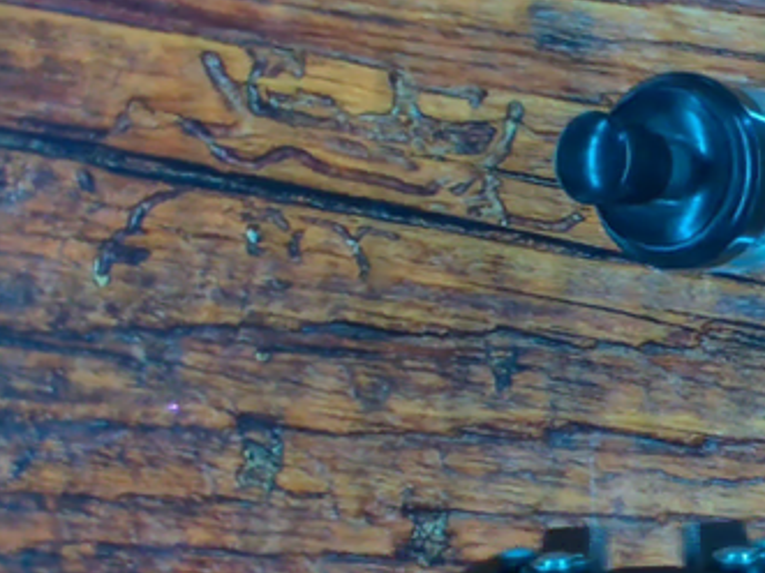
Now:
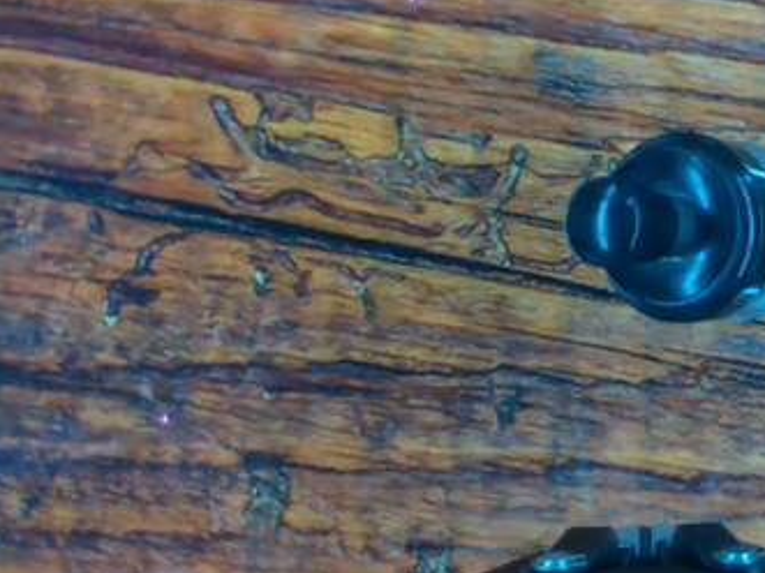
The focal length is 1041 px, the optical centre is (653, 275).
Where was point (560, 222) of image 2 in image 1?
[554, 171]
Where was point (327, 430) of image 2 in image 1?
[320, 392]
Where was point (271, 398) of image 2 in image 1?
[264, 359]
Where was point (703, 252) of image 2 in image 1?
[699, 196]
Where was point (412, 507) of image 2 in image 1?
[407, 470]
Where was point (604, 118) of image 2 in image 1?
[602, 74]
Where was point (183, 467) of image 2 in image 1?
[175, 429]
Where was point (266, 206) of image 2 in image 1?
[259, 164]
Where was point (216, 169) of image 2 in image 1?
[207, 126]
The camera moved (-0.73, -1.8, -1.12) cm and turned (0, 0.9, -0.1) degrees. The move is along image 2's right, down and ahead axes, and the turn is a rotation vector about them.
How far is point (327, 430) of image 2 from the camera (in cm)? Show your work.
In image 1: (320, 392)
Lens distortion: small
Corrected for the turn = (320, 392) rotated by (0, -0.9, 0.1) degrees = (302, 392)
Parallax in y = 392 - 430 = -38 px
Pixels from centre = 392 - 275 = 117 px
Depth = (focal length * move down - pixels from centre * move ahead) / parallax = (1041 * (-1.8) - 117 * (-1.12)) / (-38) = (-1873.8 - (-131.04)) / (-38) = -1742.76 / (-38) = 45.9 cm
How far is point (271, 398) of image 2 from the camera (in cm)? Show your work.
In image 1: (264, 359)
Lens distortion: small
Corrected for the turn = (264, 359) rotated by (0, -0.9, 0.1) degrees = (245, 359)
Parallax in y = 359 - 398 = -39 px
Pixels from centre = 359 - 275 = 84 px
Depth = (focal length * move down - pixels from centre * move ahead) / parallax = (1041 * (-1.8) - 84 * (-1.12)) / (-39) = (-1873.8 - (-94.08)) / (-39) = -1779.72 / (-39) = 45.6 cm
